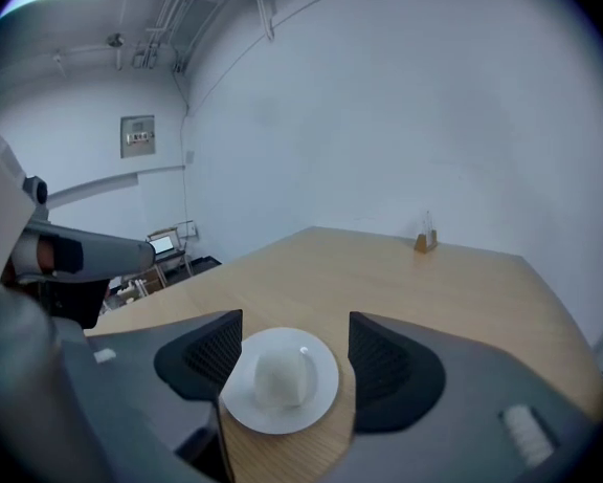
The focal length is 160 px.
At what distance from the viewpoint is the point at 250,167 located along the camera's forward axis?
3.245 feet

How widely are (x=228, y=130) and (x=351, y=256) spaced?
1.283 metres

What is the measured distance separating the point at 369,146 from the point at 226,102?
1.201 meters

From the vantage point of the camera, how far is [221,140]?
3.642 ft

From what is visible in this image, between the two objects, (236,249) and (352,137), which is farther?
(236,249)

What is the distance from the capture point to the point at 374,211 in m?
0.624

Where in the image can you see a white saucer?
(320,403)

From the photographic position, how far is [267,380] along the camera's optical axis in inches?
7.22

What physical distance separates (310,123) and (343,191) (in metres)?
0.373

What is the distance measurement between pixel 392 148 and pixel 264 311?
680mm

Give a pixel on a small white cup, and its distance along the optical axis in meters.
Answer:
(275, 377), 0.187 meters

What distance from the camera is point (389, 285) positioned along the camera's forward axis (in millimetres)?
345

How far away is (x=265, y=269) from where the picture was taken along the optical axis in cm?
47.4

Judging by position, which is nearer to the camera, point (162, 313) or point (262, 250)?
point (162, 313)

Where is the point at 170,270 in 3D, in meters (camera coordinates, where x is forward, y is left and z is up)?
(1.570, 1.580, -0.362)

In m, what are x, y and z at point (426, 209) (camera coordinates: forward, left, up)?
(0.496, -0.466, 0.119)

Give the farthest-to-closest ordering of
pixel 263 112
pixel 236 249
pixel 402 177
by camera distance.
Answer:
pixel 236 249
pixel 263 112
pixel 402 177

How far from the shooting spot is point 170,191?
1549 millimetres

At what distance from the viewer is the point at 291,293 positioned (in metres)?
0.364
